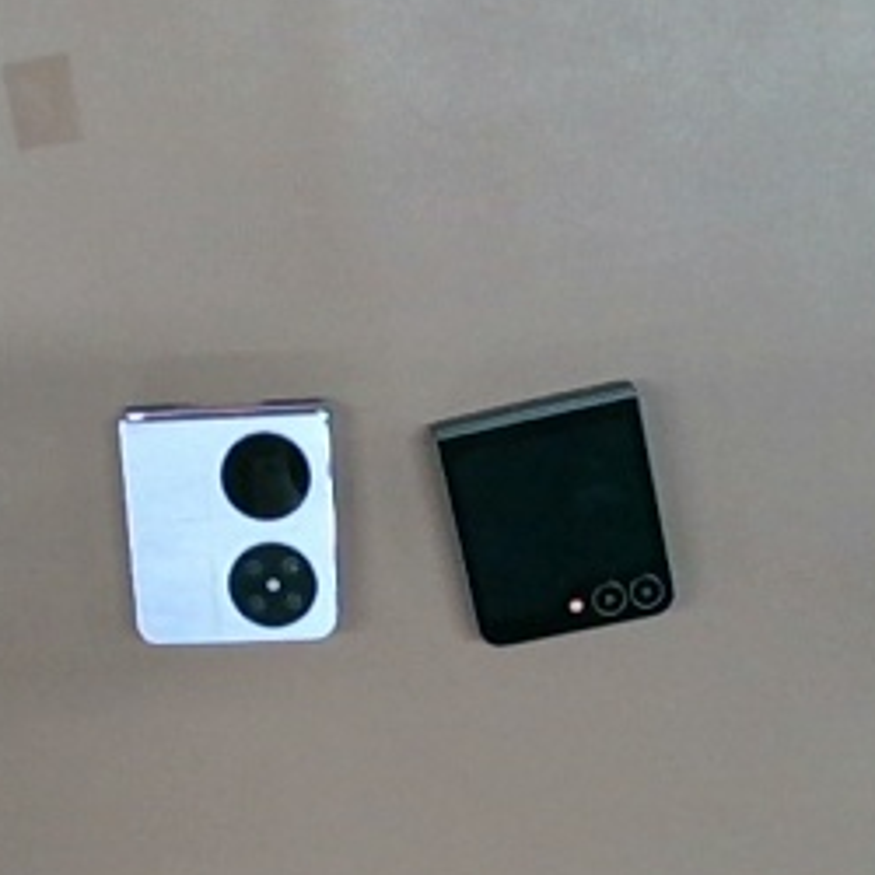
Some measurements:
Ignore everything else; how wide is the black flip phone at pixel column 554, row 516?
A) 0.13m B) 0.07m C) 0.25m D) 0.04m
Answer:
B
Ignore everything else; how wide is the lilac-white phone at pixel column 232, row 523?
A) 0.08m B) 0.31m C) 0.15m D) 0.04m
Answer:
A
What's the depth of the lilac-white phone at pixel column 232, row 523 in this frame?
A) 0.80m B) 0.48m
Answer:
B
